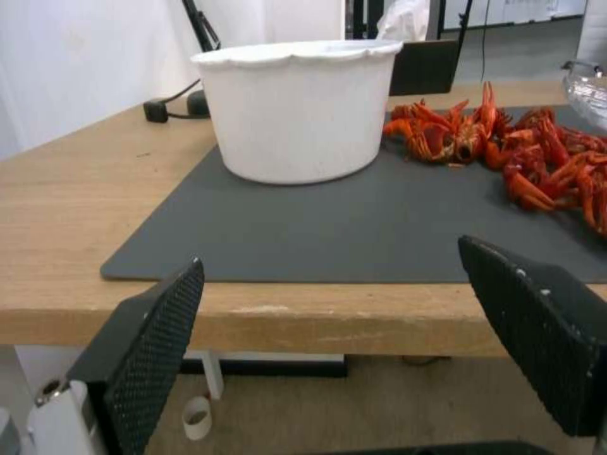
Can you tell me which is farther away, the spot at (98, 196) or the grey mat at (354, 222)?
spot at (98, 196)
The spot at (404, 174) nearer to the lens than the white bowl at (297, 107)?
No
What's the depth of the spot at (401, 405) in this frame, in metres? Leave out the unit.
0.941
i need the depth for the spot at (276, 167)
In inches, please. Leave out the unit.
11.4
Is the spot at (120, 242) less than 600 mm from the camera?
Yes
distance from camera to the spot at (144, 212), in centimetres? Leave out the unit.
29.1
